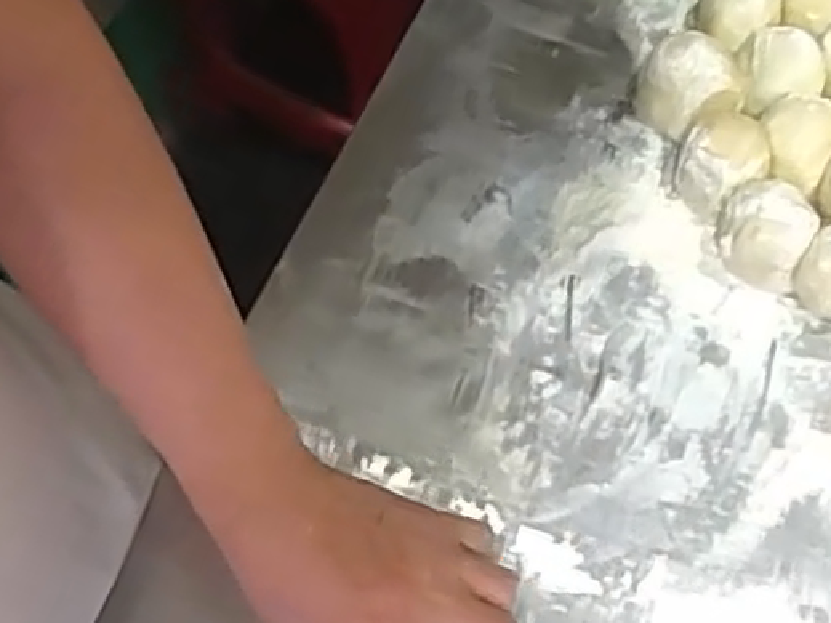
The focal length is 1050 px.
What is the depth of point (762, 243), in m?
0.560
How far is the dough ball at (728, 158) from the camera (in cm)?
60.5
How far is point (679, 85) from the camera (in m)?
0.609
